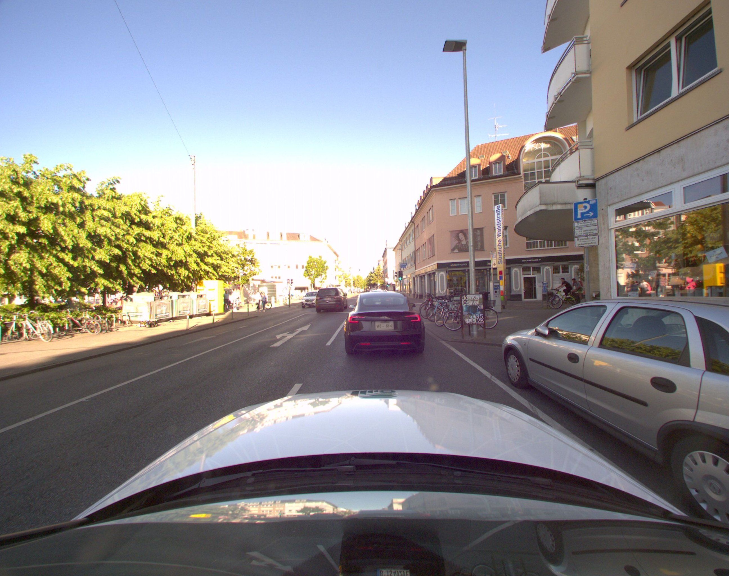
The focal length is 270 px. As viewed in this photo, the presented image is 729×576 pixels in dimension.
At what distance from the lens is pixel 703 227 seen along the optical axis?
450 inches

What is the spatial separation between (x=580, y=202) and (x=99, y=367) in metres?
11.4

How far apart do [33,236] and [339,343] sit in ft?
40.7

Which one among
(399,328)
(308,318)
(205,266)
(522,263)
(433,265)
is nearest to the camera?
(399,328)

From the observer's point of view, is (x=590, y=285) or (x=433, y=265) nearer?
(x=590, y=285)

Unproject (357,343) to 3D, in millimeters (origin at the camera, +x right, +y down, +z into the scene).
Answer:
(-235, 1145, 5531)

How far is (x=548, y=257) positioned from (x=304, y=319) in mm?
21133

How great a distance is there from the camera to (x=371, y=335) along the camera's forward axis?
5636mm

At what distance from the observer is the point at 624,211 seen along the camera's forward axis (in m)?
7.53

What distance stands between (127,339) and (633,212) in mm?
16880

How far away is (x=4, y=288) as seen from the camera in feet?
30.4

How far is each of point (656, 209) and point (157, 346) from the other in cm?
1543

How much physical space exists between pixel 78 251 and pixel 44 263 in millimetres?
1554

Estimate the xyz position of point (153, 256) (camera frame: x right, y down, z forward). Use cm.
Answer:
(-1095, -150, 1384)

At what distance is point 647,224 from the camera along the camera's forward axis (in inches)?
298

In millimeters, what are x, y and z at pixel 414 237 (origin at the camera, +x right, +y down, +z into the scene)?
(6519, -6983, 39761)

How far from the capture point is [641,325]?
2.38 metres

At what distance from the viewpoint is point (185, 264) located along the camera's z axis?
16.8 m

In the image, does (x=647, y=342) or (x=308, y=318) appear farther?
(x=308, y=318)

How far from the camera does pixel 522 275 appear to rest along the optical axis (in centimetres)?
2423

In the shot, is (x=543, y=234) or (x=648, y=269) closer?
(x=648, y=269)

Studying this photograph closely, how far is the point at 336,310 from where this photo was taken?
17.9 metres

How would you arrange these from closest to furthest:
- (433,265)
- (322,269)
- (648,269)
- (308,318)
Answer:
(648,269) < (308,318) < (433,265) < (322,269)
